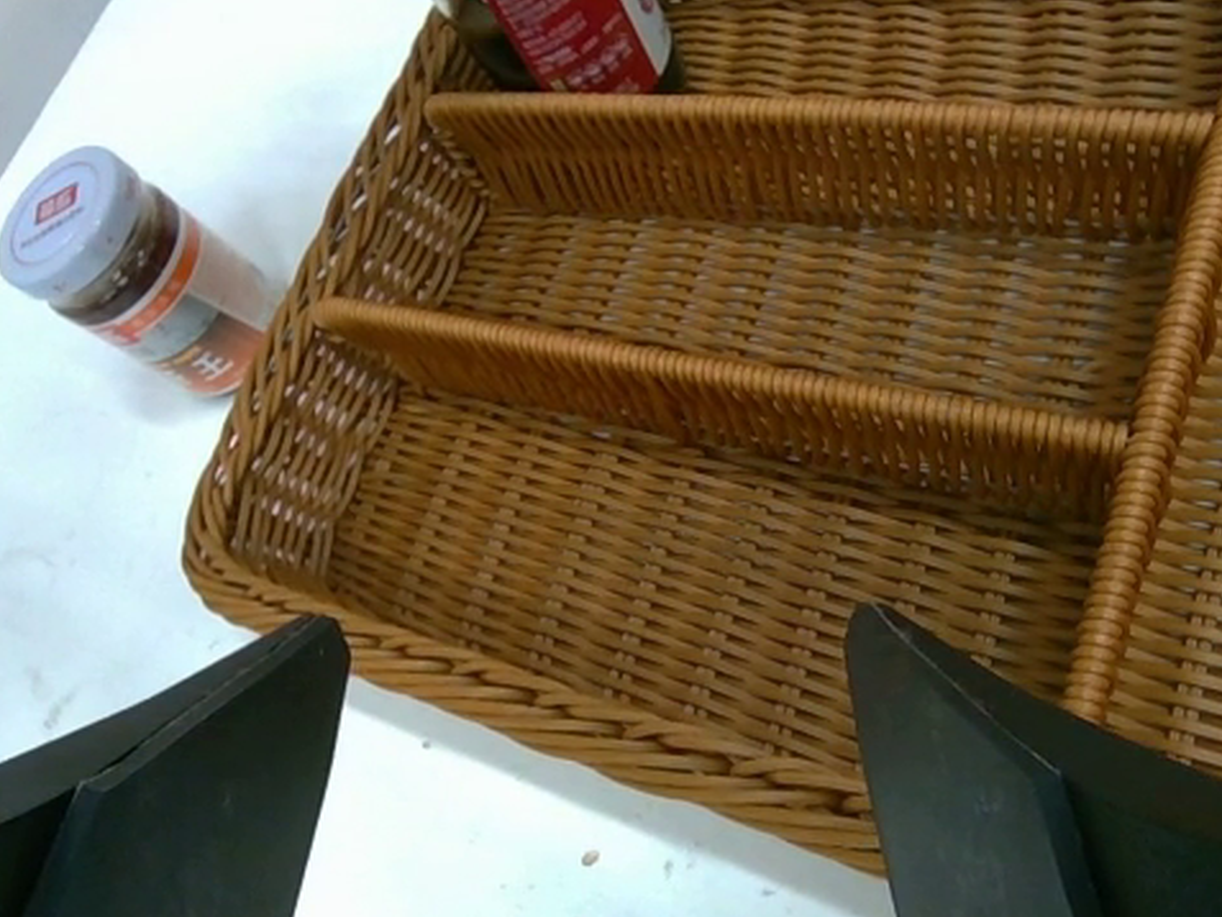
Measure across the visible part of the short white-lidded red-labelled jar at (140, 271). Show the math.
True size ≈ 5.7 cm
Endpoints: (101, 336), (178, 209)
Size in the image = √((178 - 101)² + (336 - 209)²) = 149 px
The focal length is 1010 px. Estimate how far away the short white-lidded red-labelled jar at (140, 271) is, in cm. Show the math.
Distance = focal length × true size / size in the image = 1010 × 5.7 / 149 = 38.6 cm
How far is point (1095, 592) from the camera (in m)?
0.21
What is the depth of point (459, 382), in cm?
34.9
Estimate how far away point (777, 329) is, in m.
0.33
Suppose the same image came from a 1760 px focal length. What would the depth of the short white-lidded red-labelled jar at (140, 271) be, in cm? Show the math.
Distance = focal length × true size / size in the image = 1760 × 5.7 / 149 = 67.3 cm
